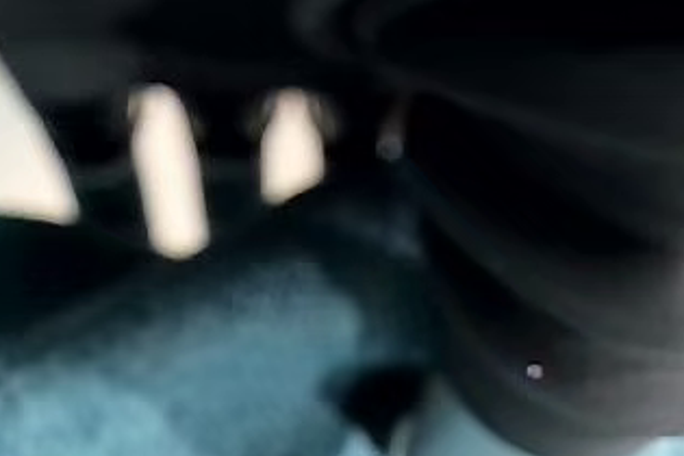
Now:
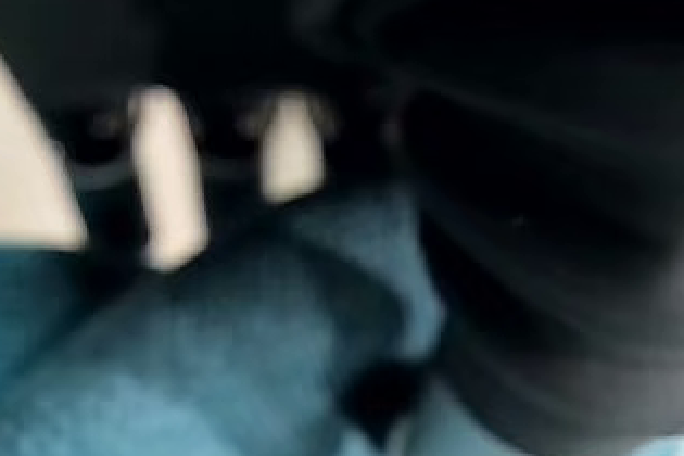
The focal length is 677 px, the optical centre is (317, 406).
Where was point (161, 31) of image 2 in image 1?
on the gripper
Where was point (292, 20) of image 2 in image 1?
on the gripper
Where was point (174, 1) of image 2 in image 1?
on the gripper
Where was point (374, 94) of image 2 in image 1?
on the gripper
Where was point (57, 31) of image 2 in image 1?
on the gripper
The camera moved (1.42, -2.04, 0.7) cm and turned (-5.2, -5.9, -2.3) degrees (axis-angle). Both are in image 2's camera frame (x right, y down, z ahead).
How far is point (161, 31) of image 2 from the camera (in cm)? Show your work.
Match in image 1: it moves with the camera, so can't triangulate
Depth ~ 8.2 cm
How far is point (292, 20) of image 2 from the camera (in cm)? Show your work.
Match in image 1: it moves with the camera, so can't triangulate
Depth ~ 7.5 cm
